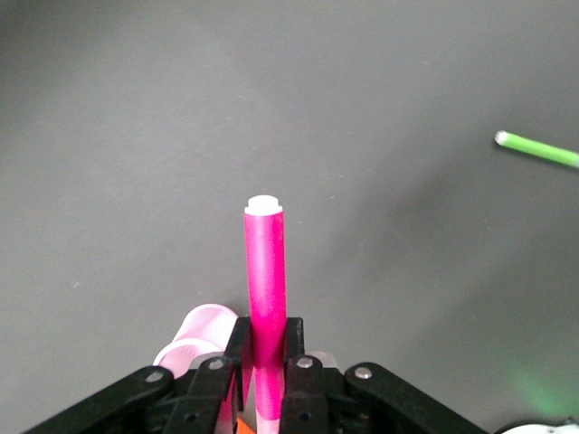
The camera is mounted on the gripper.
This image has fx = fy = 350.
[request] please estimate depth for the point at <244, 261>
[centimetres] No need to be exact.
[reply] approximately 45 cm
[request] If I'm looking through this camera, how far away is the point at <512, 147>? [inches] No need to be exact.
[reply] approximately 16 in
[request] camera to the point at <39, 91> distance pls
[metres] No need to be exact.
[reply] approximately 0.41 m
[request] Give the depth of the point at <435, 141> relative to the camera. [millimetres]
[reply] approximately 420 mm
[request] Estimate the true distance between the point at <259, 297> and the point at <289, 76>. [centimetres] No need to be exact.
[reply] approximately 33 cm
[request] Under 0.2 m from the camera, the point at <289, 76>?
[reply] no
